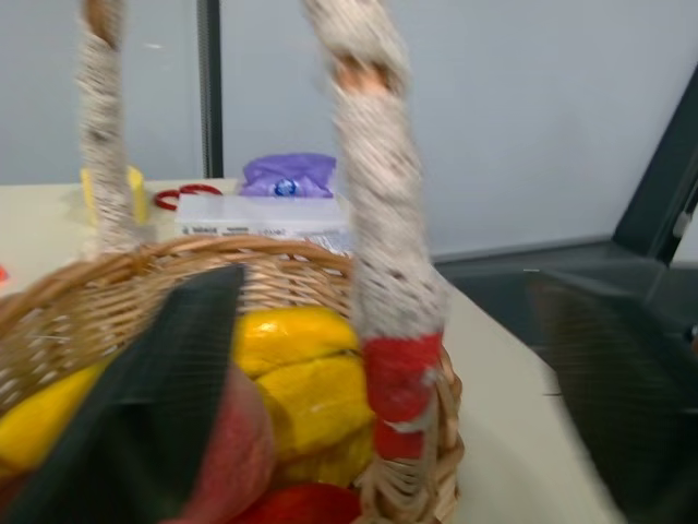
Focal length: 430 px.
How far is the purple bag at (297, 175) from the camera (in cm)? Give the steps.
True span: about 11.4 cm
Edges: (244, 175), (332, 175)
Apparent span = 332 - 244 = 88 px
Distance from the camera = focal length * true span / apparent span = 430 * 11.4 / 88 = 55.7 cm
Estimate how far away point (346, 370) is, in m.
0.21
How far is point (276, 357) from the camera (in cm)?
21.2
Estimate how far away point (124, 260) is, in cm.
23.2
